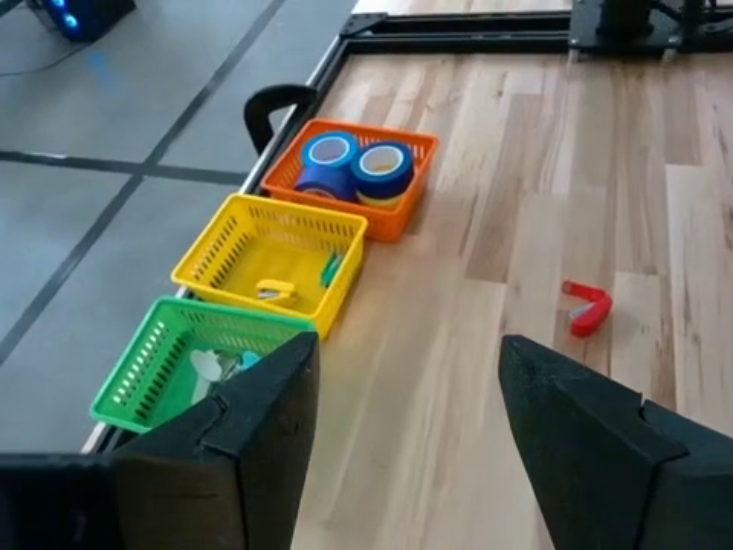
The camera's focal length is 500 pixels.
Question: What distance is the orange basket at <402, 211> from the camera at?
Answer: The camera is 18.4 inches from the orange basket at <402, 211>.

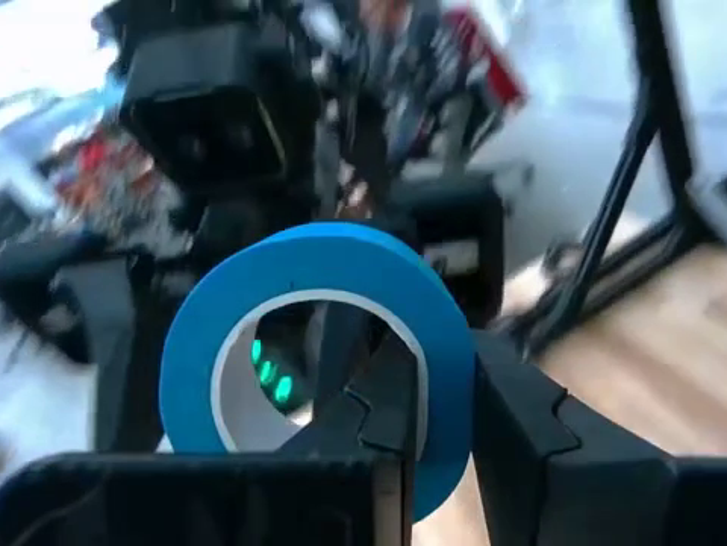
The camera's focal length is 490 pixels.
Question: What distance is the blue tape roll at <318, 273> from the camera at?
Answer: The camera is 3.5 inches from the blue tape roll at <318, 273>.

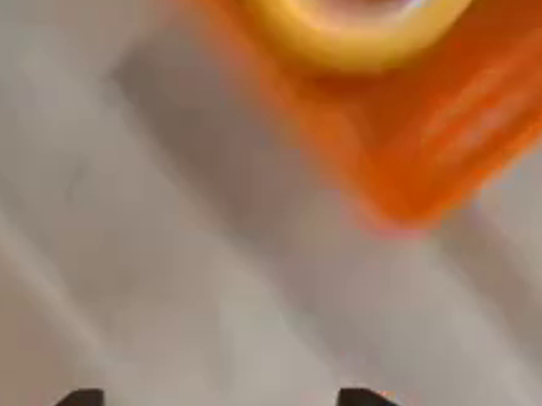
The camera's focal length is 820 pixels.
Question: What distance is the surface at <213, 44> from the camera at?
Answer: The camera is 9.4 inches from the surface at <213, 44>.

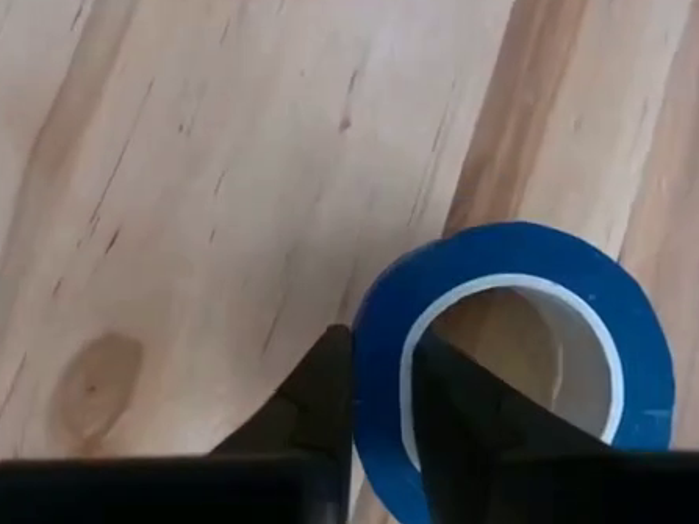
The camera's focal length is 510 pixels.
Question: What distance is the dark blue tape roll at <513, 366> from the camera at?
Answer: The camera is 4.9 inches from the dark blue tape roll at <513, 366>.

